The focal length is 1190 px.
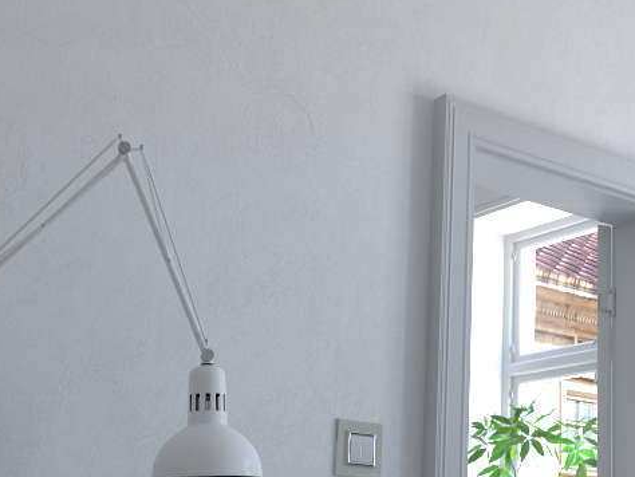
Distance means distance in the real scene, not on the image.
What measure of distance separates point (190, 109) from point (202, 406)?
2.38ft

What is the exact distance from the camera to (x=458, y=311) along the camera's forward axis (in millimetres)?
2857

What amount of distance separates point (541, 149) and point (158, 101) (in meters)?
1.06

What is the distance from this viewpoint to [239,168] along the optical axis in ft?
8.74

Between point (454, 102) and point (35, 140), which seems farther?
point (454, 102)

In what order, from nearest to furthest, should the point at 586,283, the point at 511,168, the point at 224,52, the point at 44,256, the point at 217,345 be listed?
the point at 44,256 → the point at 217,345 → the point at 224,52 → the point at 511,168 → the point at 586,283

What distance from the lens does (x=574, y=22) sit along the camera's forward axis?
3361 millimetres

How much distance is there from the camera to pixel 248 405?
2.55 meters

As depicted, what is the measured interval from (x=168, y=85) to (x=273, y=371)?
0.65m

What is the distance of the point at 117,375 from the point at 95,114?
534 mm

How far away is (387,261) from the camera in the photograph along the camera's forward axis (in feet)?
9.29

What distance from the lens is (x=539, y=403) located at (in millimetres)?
5402

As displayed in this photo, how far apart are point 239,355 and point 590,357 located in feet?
9.50

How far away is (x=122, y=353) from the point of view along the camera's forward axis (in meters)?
2.43

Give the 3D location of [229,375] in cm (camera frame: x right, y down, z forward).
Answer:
(-19, 29, 254)

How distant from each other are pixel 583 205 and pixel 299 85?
1.03 m

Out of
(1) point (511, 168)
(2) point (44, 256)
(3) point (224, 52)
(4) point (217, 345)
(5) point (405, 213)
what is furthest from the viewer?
(1) point (511, 168)

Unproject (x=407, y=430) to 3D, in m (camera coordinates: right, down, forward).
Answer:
(0.21, 0.45, 2.76)

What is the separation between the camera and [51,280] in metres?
2.38

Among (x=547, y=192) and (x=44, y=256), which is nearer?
(x=44, y=256)

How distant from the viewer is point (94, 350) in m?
2.40

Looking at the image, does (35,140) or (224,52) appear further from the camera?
(224,52)

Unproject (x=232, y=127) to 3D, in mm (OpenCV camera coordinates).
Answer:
(-183, -240, 2676)
